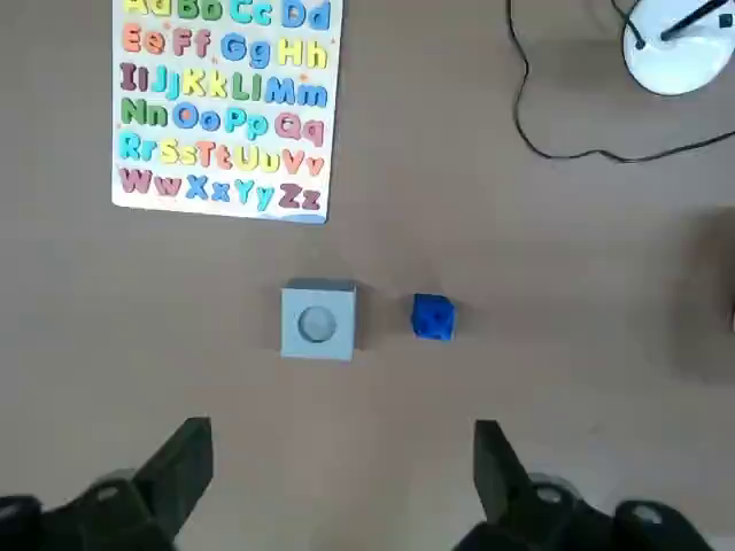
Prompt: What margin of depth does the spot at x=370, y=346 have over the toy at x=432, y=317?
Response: 8.9 cm.

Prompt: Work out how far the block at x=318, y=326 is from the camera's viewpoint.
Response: 57.9 cm.

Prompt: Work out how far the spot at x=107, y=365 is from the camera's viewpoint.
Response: 66.2 cm.

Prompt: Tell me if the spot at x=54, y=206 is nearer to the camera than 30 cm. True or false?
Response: False.

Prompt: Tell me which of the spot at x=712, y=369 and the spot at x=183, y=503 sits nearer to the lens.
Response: The spot at x=183, y=503.

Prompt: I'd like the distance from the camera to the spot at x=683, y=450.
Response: 67.3 cm.

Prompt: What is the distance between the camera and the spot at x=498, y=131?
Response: 60.0 cm.

